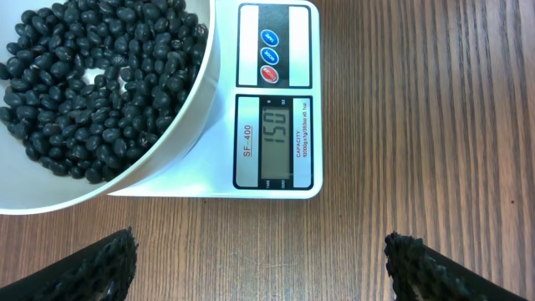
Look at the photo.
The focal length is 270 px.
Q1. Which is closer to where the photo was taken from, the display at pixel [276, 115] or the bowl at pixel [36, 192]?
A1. the bowl

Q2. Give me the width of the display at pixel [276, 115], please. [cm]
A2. 1.9 centimetres

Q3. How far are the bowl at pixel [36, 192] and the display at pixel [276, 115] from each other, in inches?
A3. 5.7 inches

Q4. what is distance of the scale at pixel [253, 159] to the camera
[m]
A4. 0.190 metres

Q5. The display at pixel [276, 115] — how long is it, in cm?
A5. 5.1 centimetres

